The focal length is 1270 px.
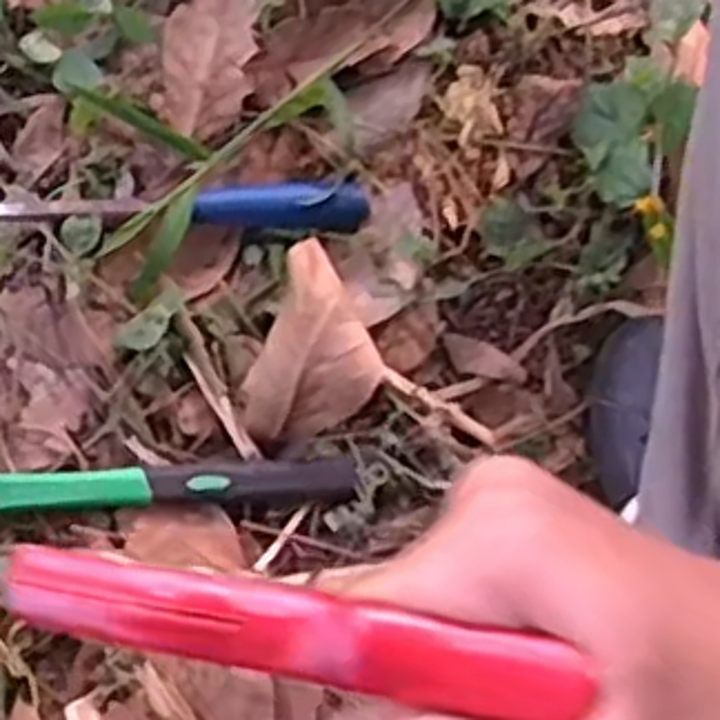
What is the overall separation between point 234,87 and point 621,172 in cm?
22.7

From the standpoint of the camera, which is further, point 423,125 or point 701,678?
point 423,125

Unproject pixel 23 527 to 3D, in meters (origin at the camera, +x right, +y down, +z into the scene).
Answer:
(-0.191, 0.095, 0.717)

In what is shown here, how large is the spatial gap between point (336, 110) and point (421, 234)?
8.9cm

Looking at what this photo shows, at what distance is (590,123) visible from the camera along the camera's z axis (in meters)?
0.72

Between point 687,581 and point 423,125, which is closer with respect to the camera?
point 687,581

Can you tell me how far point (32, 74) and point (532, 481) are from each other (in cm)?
52.2

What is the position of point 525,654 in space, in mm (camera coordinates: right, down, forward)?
(35, 63, 289)

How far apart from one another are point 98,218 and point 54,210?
26 millimetres

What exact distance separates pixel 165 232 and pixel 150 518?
0.17 m

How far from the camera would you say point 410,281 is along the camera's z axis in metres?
0.75

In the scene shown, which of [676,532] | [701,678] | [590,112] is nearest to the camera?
[701,678]

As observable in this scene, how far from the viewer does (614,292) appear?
2.478ft

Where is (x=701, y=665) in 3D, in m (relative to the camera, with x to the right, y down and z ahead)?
(0.072, 0.065, 0.292)

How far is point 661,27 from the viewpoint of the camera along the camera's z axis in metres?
0.73

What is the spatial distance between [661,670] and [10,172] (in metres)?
0.55

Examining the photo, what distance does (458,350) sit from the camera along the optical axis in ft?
2.53

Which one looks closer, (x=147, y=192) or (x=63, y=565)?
(x=63, y=565)

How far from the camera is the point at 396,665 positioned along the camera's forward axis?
11.56 inches

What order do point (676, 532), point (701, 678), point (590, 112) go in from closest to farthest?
point (701, 678) → point (676, 532) → point (590, 112)

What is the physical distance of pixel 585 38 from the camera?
2.572 feet

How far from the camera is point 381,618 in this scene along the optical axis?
0.30 metres

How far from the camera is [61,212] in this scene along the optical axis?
0.72 m
